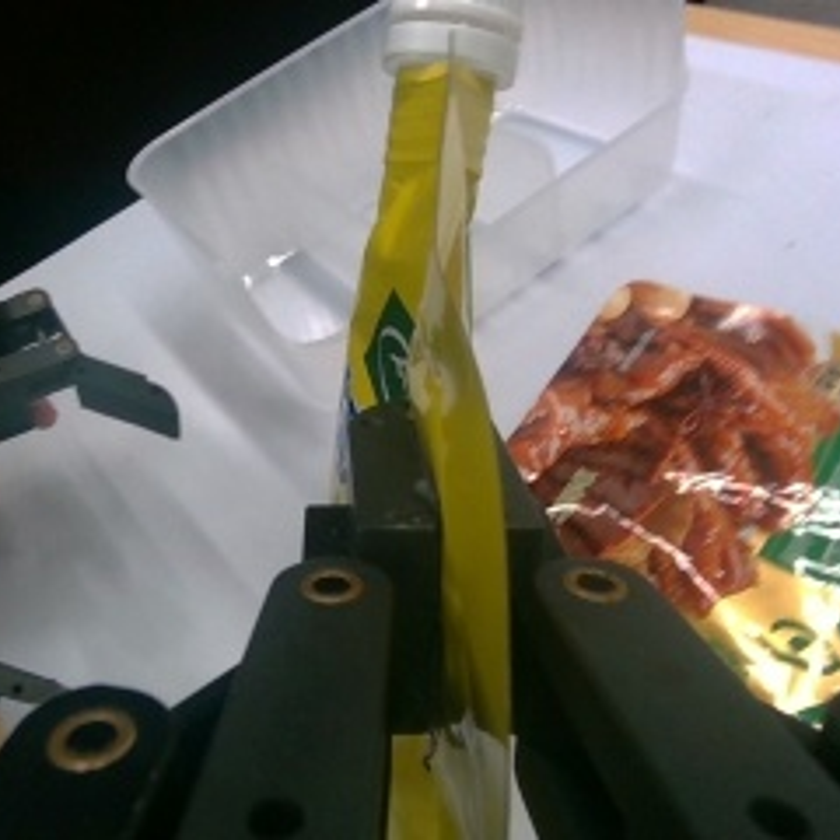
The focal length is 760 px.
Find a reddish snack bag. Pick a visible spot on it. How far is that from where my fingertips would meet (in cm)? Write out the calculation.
Where the fingertips would meet: at (408, 463), depth: about 11.2 cm
Reddish snack bag: at (673, 435), depth: about 26.8 cm
Ahead = object depth - fingertip depth = 26.8 - 11.2 = 15.6 cm
Right of the fingertips: about 10.6 cm
Down from the fingertips: about -0.1 cm
Total distance = sqrt(ahead^2 + right^2 + down^2) = sqrt(15.6^2 + 10.6^2 + (-0.1)^2) = 18.9 cm
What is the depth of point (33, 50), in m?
1.138
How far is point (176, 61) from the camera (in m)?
1.282
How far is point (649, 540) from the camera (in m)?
0.248
